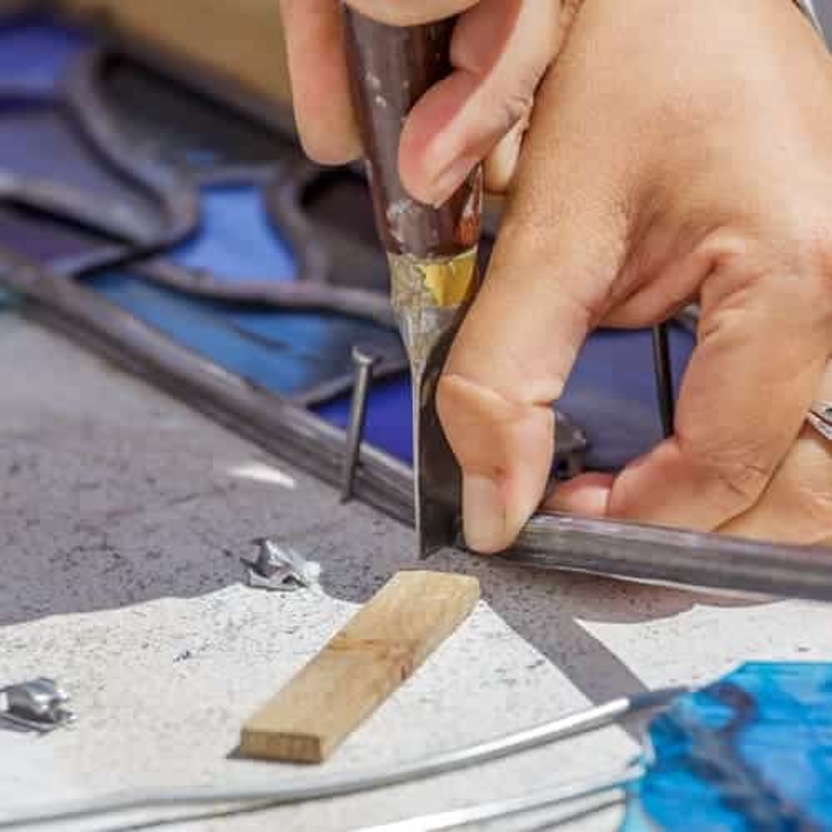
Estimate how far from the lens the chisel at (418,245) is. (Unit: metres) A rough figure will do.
0.52 m
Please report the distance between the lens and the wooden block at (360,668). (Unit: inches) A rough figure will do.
20 in
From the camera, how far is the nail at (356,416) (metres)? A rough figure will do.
0.60 m
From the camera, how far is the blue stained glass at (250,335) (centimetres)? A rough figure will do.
71 cm
